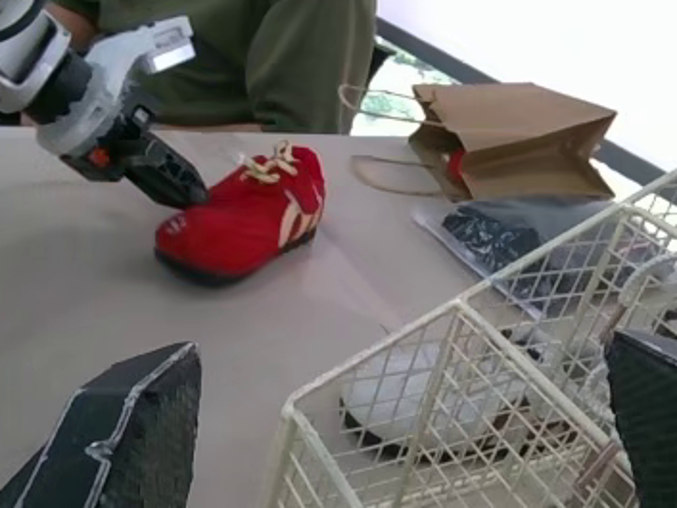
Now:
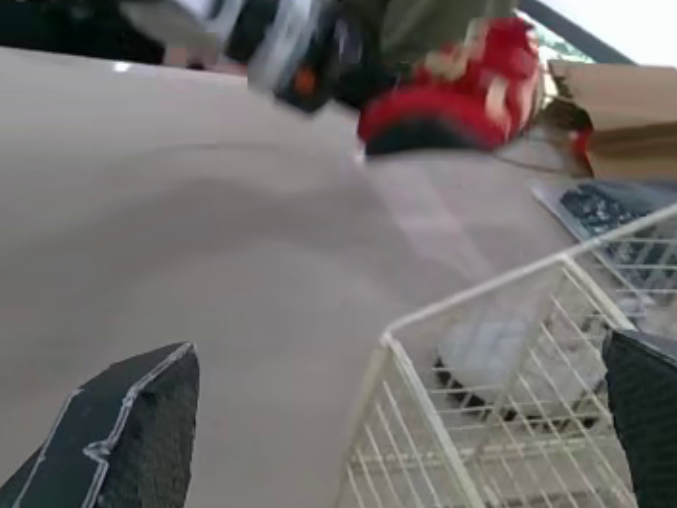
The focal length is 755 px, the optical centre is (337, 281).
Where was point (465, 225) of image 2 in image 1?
[352, 261]
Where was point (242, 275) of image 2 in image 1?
[126, 344]
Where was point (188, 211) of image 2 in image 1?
[60, 282]
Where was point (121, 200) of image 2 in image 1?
out of view
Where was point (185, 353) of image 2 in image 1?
on the gripper
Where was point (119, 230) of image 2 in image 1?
out of view
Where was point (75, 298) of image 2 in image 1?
out of view
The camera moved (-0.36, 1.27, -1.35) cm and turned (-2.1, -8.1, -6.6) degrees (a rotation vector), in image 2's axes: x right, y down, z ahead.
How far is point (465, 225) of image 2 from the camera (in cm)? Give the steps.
Match in image 1: (352, 261)
Lens distortion: small
Without the rotation = (352, 261) rotated by (2.1, 8.1, 6.6) degrees = (464, 241)
Shift in y = 241 - 225 = 16 px
Pixels from centre = 241 - 281 = -40 px
Depth = (focal length * move down - pixels from centre * move ahead) / shift = (755 * 1.27 - (-40) * (-1.35)) / 16 = (958.85 - 54) / 16 = 904.85 / 16 = 56.6 cm
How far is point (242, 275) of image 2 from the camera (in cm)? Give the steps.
Match in image 1: (126, 344)
Lens distortion: small
Without the rotation = (126, 344) rotated by (2.1, 8.1, 6.6) degrees = (233, 297)
Shift in y = 297 - 275 = 22 px
Pixels from centre = 297 - 281 = 16 px
Depth = (focal length * move down - pixels from centre * move ahead) / shift = (755 * 1.27 - 16 * (-1.35)) / 22 = (958.85 - (-21.6)) / 22 = 980.45 / 22 = 44.6 cm
